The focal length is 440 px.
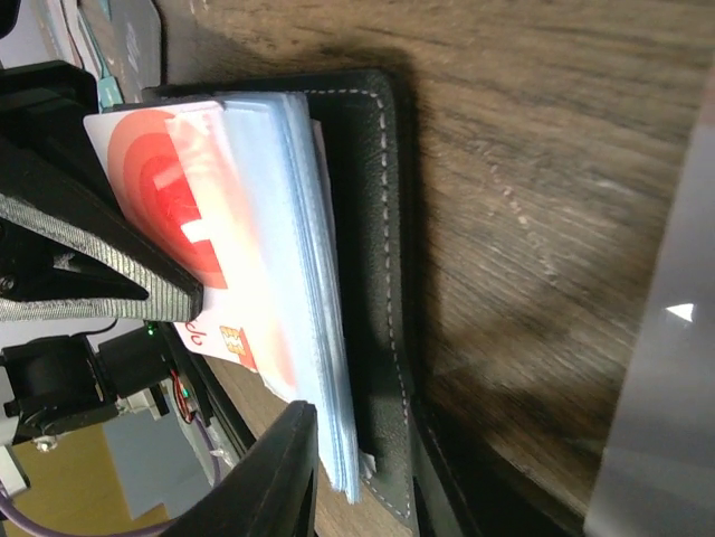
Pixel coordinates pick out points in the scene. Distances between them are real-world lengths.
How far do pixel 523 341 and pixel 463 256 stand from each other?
16mm

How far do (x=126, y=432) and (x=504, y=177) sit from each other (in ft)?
14.184

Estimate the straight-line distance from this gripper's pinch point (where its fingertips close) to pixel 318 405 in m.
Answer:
0.013

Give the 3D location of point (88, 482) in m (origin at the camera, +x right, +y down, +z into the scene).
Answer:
(-2.092, 1.680, 3.384)

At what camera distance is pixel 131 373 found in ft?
1.405

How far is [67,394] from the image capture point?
0.385 meters

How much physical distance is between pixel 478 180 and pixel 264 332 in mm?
79

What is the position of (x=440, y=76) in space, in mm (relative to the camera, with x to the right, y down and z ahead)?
(12, -27, 60)

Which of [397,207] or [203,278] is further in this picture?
[203,278]

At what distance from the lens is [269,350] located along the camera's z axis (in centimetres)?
12.3

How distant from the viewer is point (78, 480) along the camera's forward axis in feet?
11.005

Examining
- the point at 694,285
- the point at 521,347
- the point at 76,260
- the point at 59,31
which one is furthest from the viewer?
the point at 59,31

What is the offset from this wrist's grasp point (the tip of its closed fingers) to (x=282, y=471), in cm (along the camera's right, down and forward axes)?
(-1.2, -0.5, -3.2)

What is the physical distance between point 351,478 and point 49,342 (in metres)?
0.409

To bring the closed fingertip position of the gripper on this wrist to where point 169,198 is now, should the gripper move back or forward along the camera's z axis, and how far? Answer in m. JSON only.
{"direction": "forward", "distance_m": 0.024}

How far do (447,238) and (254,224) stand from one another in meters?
0.045

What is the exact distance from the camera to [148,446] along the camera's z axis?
3594mm

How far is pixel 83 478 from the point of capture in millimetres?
3374

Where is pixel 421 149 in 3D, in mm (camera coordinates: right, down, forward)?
(10, -19, 68)

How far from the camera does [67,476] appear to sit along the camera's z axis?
10.930 feet

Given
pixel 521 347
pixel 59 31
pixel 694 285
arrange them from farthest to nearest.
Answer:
pixel 59 31 > pixel 521 347 > pixel 694 285

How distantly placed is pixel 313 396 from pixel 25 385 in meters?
0.385

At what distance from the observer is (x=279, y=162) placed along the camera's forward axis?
77 millimetres

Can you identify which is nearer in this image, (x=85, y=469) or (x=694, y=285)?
(x=694, y=285)

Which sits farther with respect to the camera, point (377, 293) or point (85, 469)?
point (85, 469)

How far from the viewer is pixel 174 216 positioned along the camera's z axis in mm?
122

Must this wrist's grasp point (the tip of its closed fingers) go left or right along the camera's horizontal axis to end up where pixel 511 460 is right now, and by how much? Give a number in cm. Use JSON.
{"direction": "right", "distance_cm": 2.6}
